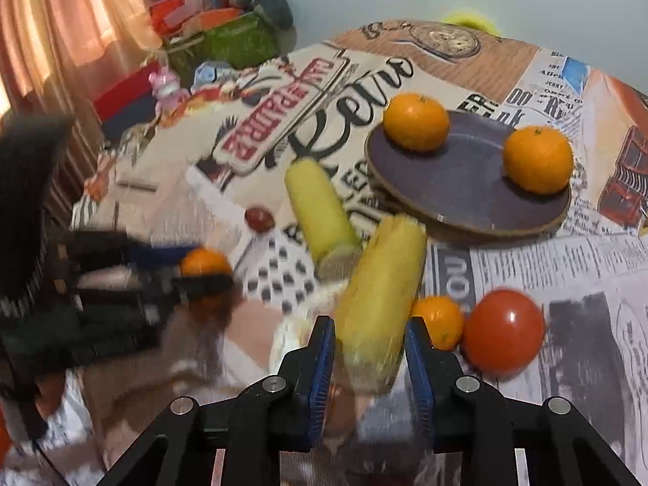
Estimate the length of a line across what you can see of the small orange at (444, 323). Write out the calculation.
Actual size ≈ 3.2 cm
Edge pixels: (424, 297), (459, 342)
Size in the image = sqrt((459 - 424)^2 + (342 - 297)^2) = 57 px
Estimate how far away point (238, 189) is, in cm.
27.7
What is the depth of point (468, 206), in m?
0.23
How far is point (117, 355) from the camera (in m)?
0.09
